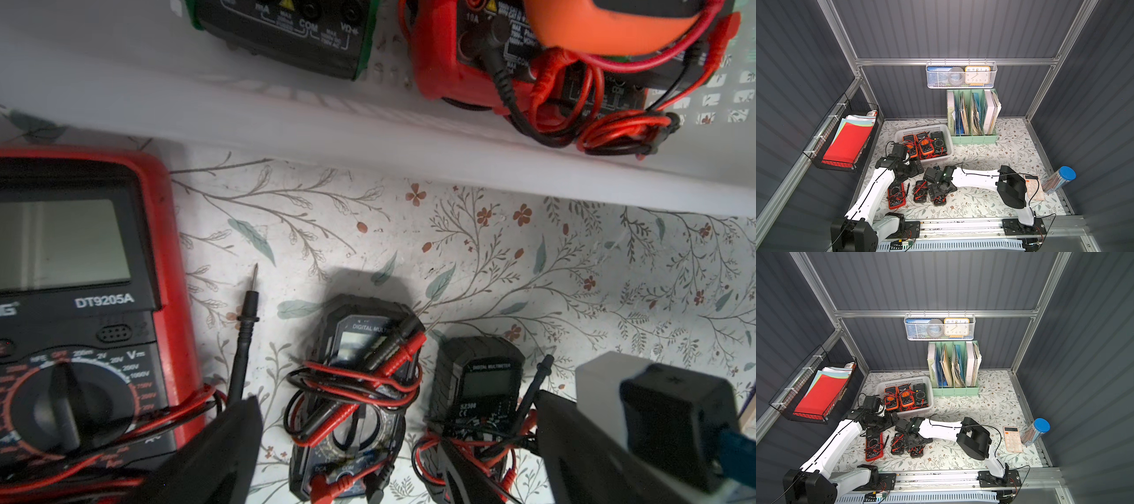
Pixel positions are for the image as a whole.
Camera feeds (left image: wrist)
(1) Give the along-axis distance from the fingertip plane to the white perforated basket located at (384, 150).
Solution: It's 2.2 cm.
